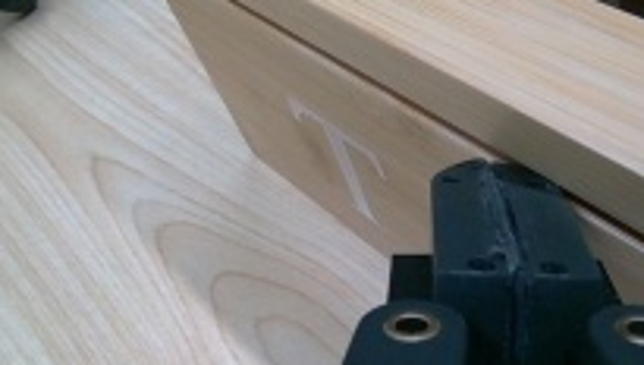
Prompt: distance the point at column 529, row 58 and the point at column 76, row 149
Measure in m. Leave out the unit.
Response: 0.203

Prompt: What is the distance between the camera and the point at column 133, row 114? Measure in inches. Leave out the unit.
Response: 10.1

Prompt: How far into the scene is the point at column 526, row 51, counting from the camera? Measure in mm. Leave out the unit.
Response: 84

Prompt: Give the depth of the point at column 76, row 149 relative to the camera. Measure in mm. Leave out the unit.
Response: 255

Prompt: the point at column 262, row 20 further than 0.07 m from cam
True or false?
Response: true

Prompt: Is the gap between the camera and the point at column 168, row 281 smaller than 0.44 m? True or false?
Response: true

